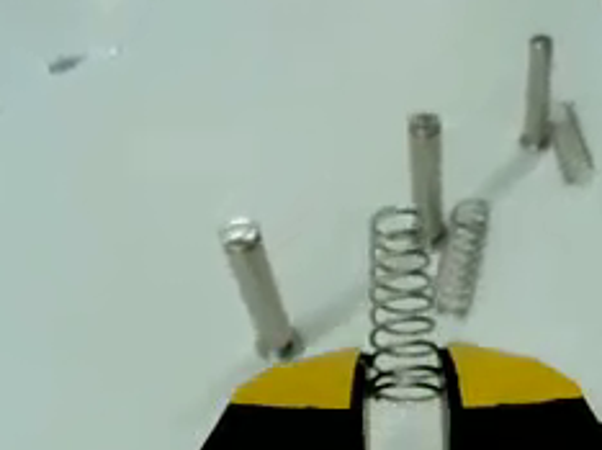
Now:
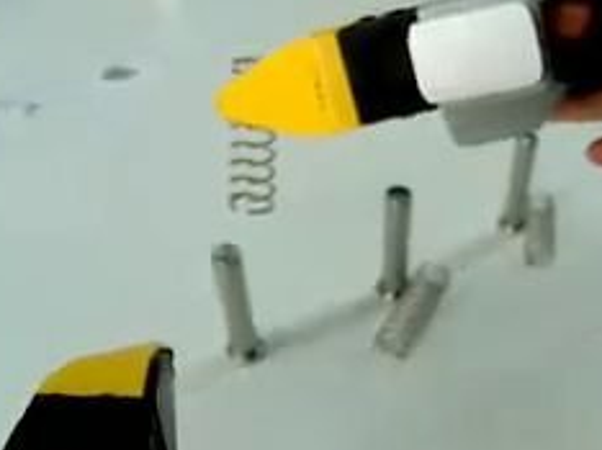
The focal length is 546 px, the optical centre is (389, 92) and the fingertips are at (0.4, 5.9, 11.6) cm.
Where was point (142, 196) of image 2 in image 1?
[119, 187]
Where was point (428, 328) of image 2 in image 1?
[481, 274]
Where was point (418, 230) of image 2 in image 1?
[447, 164]
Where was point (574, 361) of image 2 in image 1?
out of view
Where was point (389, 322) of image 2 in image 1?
[438, 277]
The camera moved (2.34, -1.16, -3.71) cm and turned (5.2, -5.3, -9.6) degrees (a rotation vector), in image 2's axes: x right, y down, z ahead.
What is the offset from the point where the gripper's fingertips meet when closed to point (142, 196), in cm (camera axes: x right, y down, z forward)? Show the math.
In image 1: (119, 187)
Lens distortion: too large to triangulate
Estimated depth ~ 30.9 cm
Right of the camera ~ -15.2 cm
Down from the camera ~ 6.4 cm
Offset = (right, down, depth) - fingertips = (-15.2, 6.4, 30.9) - (0.4, 5.9, 11.6) = (-15.6, 0.5, 19.3) cm
Between the fingers? no
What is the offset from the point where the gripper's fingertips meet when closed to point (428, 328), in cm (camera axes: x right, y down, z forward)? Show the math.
In image 1: (481, 274)
Lens distortion: large, but it mostly cancels out here
With the camera's turn undone = (481, 274) rotated by (-5.2, 5.3, 9.6) degrees = (500, 353)
Disparity in x = 500 - 428 = 72 px
Pixels from centre = 500 - 389 = 111 px
Depth = (focal length * move right - pixels from centre * move ahead) / disparity = (546 * 2.34 - 111 * (-3.71)) / 72 = (1277.64 - (-411.81)) / 72 = 1689.45 / 72 = 23.5 cm
Right of the camera ~ 1.8 cm
Down from the camera ~ 10.9 cm
Offset = (right, down, depth) - fingertips = (1.8, 10.9, 23.5) - (0.4, 5.9, 11.6) = (1.4, 5.0, 11.9) cm
Between the fingers? no
